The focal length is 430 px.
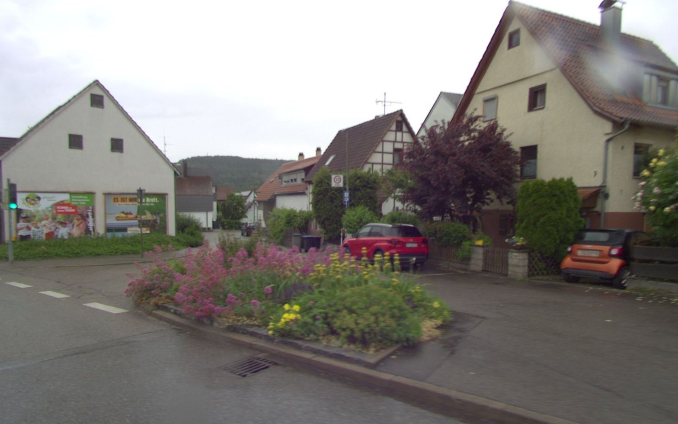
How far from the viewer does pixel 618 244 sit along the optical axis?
10863 mm

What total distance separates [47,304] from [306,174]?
103ft

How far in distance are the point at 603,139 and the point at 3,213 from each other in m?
26.6

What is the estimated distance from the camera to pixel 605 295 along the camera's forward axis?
9.26 metres

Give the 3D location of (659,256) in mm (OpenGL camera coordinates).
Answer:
(6825, -930, -9315)

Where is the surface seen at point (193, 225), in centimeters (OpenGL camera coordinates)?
(-1021, -91, -3017)

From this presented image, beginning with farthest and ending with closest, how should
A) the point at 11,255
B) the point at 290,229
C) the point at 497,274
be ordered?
1. the point at 290,229
2. the point at 11,255
3. the point at 497,274

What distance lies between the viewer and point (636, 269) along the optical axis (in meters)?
9.83

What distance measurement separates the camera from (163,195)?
27166 millimetres

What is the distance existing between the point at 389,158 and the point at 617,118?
1677cm

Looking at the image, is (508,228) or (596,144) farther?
(508,228)

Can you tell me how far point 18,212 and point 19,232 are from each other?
3.45 feet

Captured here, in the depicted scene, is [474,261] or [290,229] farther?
[290,229]

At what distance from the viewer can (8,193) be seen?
18.3 meters

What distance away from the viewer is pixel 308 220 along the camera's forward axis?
36.4 m

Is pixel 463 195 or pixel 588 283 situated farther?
pixel 463 195

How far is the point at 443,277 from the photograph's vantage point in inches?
497

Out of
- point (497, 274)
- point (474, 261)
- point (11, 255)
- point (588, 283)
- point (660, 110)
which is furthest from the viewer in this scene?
point (11, 255)

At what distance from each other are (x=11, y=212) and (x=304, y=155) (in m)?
31.6

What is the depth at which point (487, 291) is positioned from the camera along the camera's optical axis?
9312 mm

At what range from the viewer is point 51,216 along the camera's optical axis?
2296 cm

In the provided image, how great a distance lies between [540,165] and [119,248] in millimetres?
20079

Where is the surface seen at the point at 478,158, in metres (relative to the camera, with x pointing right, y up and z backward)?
(4.70, 1.76, -14.76)
